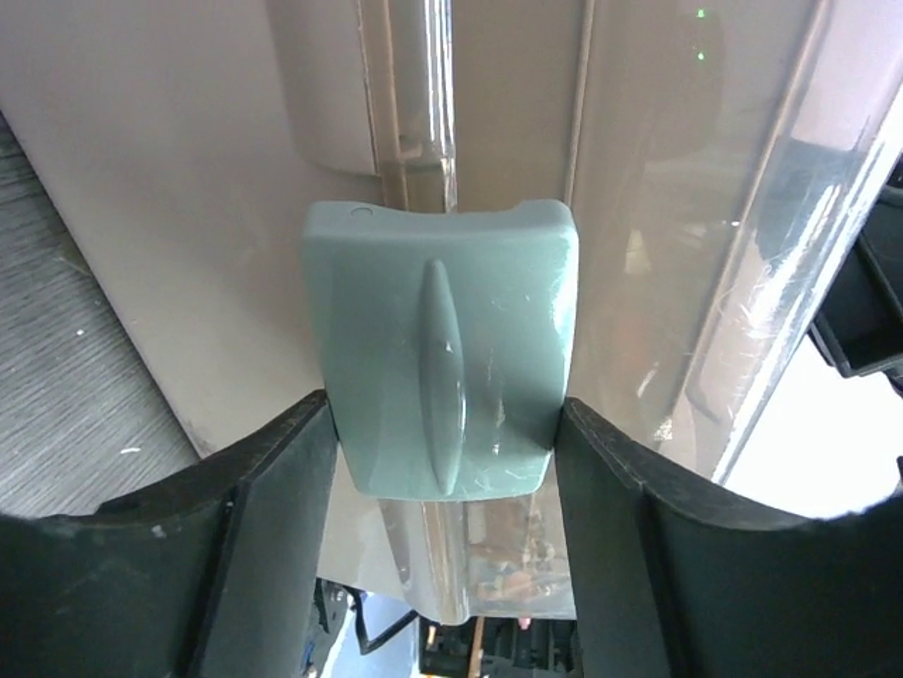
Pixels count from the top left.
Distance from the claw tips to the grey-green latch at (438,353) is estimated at 4 centimetres.
